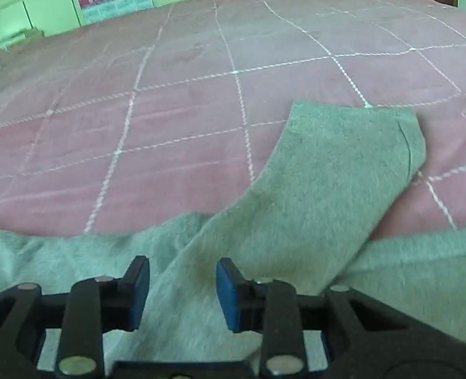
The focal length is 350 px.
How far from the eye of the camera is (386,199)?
0.24 m

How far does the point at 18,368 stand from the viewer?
48mm

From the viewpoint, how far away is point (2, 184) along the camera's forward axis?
0.38 m

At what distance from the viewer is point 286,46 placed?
553mm

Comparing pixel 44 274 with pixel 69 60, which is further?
pixel 69 60

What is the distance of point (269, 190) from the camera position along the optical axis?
0.875ft

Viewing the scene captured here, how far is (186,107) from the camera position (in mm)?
443

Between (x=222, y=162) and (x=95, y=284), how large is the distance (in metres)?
0.26

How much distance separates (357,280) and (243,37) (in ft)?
1.83

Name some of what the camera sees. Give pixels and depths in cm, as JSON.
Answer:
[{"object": "pink checked bedspread", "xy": [191, 89], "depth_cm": 47.9}]

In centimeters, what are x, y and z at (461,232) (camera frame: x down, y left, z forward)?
(2.8, -15.4, 19.9)

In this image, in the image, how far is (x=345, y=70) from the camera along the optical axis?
1.478 feet

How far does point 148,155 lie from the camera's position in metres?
0.38

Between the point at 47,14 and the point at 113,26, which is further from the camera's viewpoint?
the point at 47,14

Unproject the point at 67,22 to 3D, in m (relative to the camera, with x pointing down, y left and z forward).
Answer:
(-0.901, 0.862, 1.586)

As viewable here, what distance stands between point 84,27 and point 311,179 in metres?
1.20

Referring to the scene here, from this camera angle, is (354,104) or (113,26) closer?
(354,104)

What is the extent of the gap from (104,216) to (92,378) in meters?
0.27
